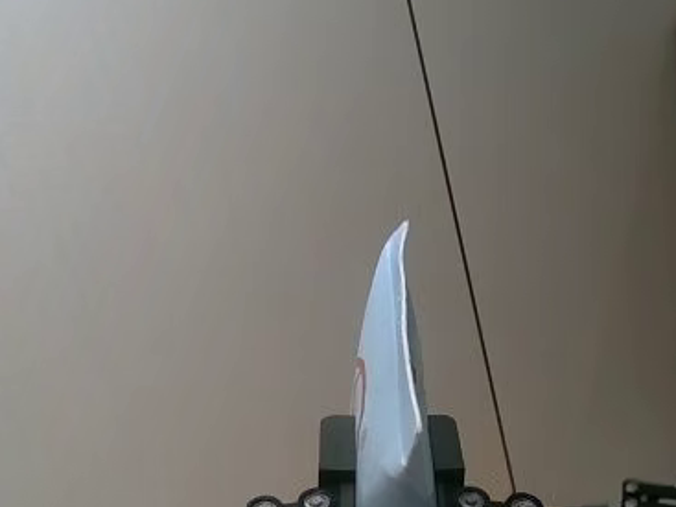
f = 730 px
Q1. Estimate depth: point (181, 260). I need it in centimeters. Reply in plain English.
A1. Its depth is about 42.9 cm.

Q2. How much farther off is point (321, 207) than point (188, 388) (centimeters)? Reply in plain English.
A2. by 6.9 cm

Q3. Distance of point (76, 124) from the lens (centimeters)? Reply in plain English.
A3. The camera is 39.4 cm from point (76, 124).

